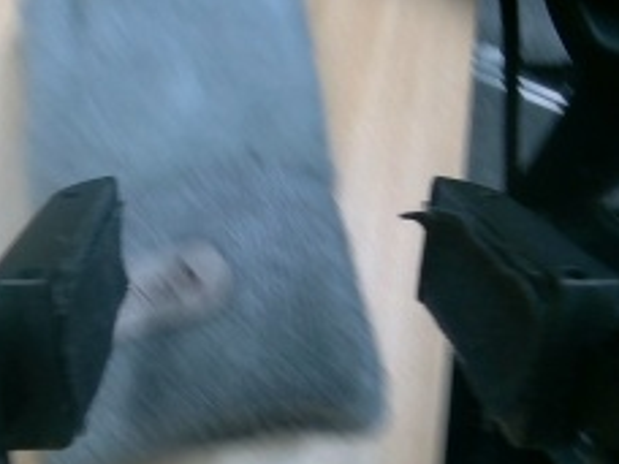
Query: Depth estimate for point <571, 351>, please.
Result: I'd estimate 7.9 centimeters.
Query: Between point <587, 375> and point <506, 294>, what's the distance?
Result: Straight line: 1.4 centimeters.
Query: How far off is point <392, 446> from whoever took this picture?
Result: I'd say 20.2 centimeters.
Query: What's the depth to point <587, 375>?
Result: The camera is 8.1 centimeters from point <587, 375>.
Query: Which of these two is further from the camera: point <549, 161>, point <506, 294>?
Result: Point <549, 161>, by depth.
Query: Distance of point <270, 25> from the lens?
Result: Around 22.3 centimeters.
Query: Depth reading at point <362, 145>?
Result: The depth is 25.4 centimeters.
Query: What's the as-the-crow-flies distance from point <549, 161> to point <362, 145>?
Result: About 23.4 centimeters apart.
